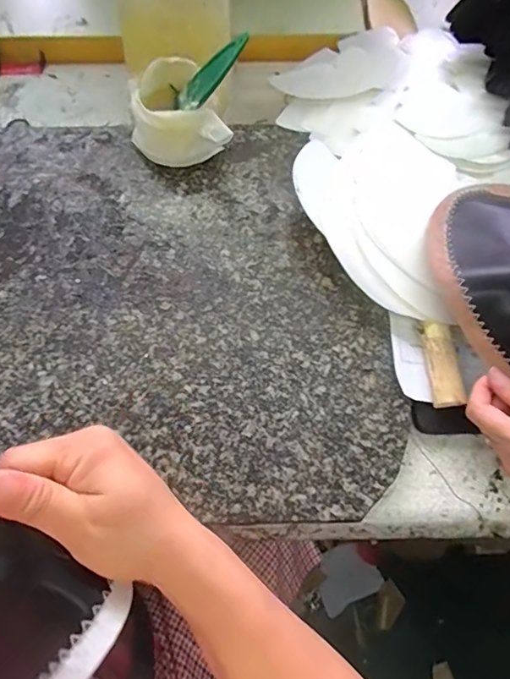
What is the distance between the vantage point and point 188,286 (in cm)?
42.4

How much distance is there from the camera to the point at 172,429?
1.224ft

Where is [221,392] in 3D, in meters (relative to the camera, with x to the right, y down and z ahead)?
(-0.027, 0.043, 0.385)

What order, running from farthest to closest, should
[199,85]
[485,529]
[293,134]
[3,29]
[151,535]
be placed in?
[3,29] > [293,134] > [199,85] > [485,529] > [151,535]

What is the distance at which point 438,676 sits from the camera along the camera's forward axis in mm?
987

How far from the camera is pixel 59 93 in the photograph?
541 millimetres

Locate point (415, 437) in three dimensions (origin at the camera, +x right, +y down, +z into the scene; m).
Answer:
(0.130, 0.079, 0.392)

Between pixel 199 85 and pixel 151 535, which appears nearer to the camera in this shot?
pixel 151 535

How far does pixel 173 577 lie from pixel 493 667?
41.93 inches

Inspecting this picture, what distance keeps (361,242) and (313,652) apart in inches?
11.97

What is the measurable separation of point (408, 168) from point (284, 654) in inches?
15.54

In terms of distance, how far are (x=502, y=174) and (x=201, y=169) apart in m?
0.292

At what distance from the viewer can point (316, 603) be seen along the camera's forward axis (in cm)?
103.3

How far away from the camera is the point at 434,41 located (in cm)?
55.9

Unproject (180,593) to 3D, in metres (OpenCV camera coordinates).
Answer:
(-0.035, 0.118, 0.225)

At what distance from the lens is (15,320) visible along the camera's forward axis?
16.07 inches

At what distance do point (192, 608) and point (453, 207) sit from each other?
36.8 centimetres

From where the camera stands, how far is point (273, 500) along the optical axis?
0.353 m

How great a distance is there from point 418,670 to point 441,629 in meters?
0.094

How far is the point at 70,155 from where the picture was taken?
0.480 m

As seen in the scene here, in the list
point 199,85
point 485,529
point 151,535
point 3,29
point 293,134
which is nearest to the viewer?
point 151,535

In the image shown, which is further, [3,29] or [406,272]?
[3,29]

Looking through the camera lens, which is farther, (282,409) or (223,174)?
(223,174)
